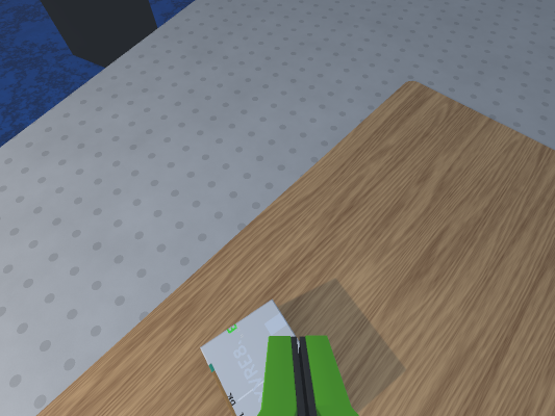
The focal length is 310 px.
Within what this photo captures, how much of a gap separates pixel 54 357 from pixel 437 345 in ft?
0.975

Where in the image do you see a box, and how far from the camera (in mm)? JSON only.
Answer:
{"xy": [245, 361], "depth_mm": 215}

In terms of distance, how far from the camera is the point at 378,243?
0.963 ft

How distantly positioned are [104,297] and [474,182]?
1.215ft

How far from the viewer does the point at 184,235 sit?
300mm

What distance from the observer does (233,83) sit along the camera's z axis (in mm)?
409

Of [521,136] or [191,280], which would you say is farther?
[521,136]

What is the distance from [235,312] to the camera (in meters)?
0.264

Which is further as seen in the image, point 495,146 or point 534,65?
point 534,65

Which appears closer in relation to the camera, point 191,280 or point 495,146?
point 191,280

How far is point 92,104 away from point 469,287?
0.459m

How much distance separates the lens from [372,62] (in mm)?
429

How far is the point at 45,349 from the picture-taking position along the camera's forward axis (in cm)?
25.2

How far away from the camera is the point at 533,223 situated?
30.4cm

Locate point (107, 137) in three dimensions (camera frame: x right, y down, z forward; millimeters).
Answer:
(-198, -82, 362)

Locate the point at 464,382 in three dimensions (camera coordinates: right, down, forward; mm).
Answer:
(138, 128, 239)

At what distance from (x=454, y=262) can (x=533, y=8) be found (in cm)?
50.2

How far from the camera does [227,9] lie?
19.69 inches
